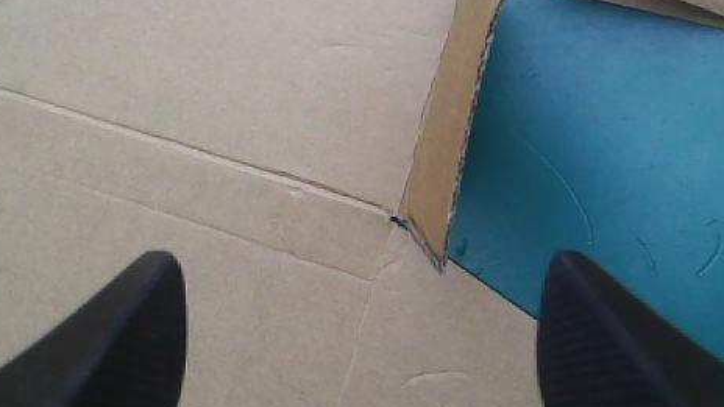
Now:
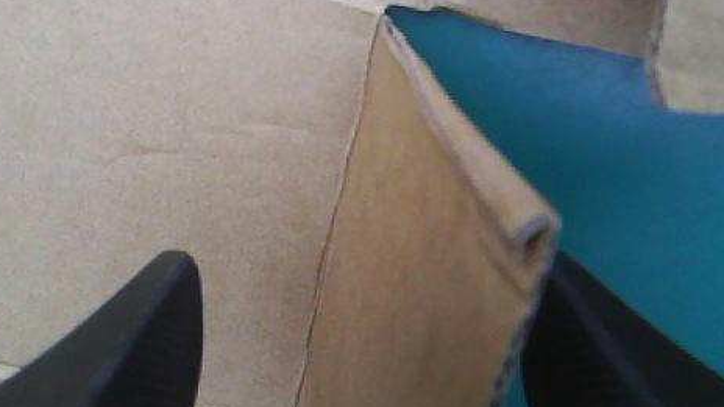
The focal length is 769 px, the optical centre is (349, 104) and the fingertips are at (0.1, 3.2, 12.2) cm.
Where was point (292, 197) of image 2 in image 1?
[411, 70]
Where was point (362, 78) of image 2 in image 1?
[453, 6]
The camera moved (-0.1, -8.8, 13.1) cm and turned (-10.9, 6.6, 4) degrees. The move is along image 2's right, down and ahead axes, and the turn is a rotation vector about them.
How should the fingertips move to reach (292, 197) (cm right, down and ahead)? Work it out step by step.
Same point in image 1: (411, 70)
Lens distortion: small
Corrected for the turn = (411, 70) rotated by (10.9, -6.6, -4) degrees = (315, -81)
Shift in y = -81 − 197 = -278 px
Pixels from centre = -81 − 104 = -185 px
Depth = (focal length × move down − pixels from centre × move ahead) ÷ shift = (769 × (-8.8) − (-185) × 13.1) ÷ (-278) = (-6767.2 − (-2423.5)) ÷ (-278) = -4343.7 ÷ (-278) = 15.6 cm
Right of the camera = (x − centre x) × depth ÷ focal length = (292 − 349) × 15.6 ÷ 769 = -1.2 cm
Down from the camera = (y − centre y) × depth ÷ focal length = (197 − 104) × 15.6 ÷ 769 = 1.9 cm
Offset = (right, down, depth) − fingertips = (-1.2, 1.9, 15.6) − (0.1, 3.2, 12.2) = (-1.3, -1.3, 3.4) cm
If I closed now, would that point be between the fingertips? no
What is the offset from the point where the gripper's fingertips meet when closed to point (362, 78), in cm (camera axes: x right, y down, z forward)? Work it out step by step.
Same point in image 1: (453, 6)
Lens distortion: small
Corrected for the turn = (453, 6) rotated by (10.9, -6.6, -4) degrees = (354, -151)
Shift in y = -151 − 78 = -229 px
Pixels from centre = -151 − 104 = -255 px
Depth = (focal length × move down − pixels from centre × move ahead) ÷ shift = (769 × (-8.8) − (-255) × 13.1) ÷ (-229) = (-6767.2 − (-3340.5)) ÷ (-229) = -3426.7 ÷ (-229) = 15.0 cm
Right of the camera = (x − centre x) × depth ÷ focal length = (362 − 349) × 15.0 ÷ 769 = 0.3 cm
Down from the camera = (y − centre y) × depth ÷ focal length = (78 − 104) × 15.0 ÷ 769 = -0.5 cm
Offset = (right, down, depth) − fingertips = (0.3, -0.5, 15.0) − (0.1, 3.2, 12.2) = (0.2, -3.7, 2.8) cm
If I closed now, would that point be between the fingertips? no
